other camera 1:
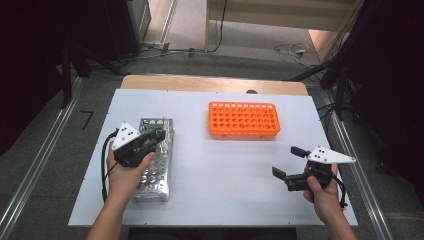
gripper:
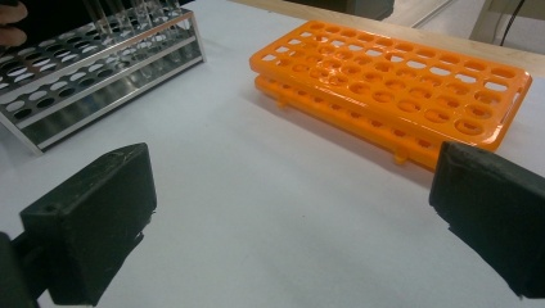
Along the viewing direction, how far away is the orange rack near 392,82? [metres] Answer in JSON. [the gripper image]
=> {"estimate_m": 0.26}
